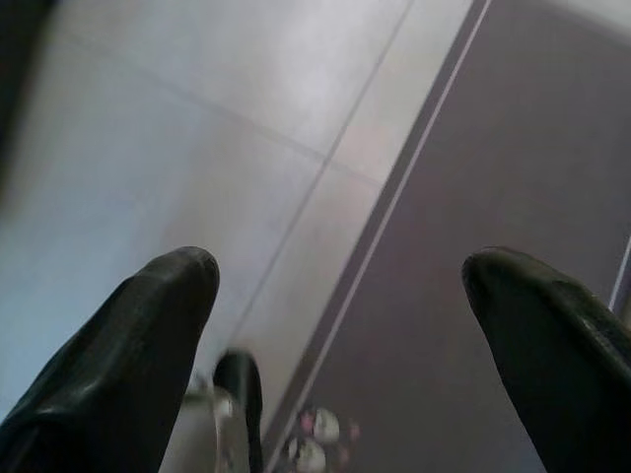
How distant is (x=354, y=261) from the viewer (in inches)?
26.31

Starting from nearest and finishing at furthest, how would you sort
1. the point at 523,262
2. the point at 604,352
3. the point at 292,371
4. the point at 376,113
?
the point at 604,352 < the point at 523,262 < the point at 292,371 < the point at 376,113

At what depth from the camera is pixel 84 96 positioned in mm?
784

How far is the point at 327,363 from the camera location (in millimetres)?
640

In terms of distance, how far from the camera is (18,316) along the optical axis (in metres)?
0.62

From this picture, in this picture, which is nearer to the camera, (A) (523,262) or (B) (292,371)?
(A) (523,262)

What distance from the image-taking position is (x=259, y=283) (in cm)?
64.7

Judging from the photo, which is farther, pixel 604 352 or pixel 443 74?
pixel 443 74

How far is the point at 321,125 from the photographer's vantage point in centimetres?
71.3

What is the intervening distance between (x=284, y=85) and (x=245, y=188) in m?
0.21

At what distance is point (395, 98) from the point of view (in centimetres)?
73.7

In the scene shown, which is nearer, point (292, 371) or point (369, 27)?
point (292, 371)

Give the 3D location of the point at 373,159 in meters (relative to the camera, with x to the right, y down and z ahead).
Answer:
(0.102, -0.130, 0.707)

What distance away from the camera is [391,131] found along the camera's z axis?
28.38 inches

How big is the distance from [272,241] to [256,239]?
0.03 m

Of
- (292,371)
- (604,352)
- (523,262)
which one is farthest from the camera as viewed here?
(292,371)

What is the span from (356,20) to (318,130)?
0.816 ft

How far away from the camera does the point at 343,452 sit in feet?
2.02

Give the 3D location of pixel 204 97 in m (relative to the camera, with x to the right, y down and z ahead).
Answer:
(-0.200, -0.245, 0.718)

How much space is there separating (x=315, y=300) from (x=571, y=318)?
0.59 metres

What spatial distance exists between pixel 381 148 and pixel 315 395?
43.2 cm

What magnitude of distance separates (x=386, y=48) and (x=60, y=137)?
25.65 inches

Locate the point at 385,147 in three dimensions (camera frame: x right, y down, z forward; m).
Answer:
(0.124, -0.153, 0.713)
